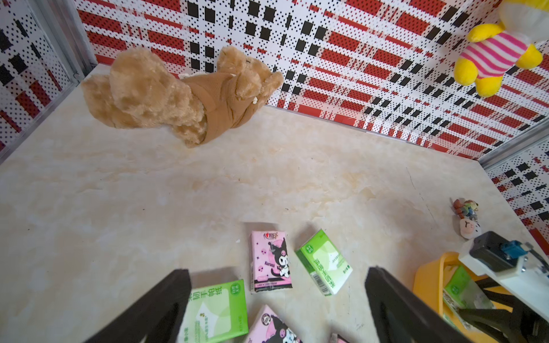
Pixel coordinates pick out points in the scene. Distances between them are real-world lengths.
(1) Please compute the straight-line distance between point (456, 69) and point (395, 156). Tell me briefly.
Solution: Close to 0.220 metres.
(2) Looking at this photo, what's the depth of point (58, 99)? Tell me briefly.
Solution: About 0.384 metres from the camera.
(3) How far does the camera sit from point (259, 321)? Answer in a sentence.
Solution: I'd say 0.224 metres.
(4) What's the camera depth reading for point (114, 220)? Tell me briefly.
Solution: Depth: 0.260 metres.
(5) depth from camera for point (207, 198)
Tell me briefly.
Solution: Estimated at 0.313 metres.
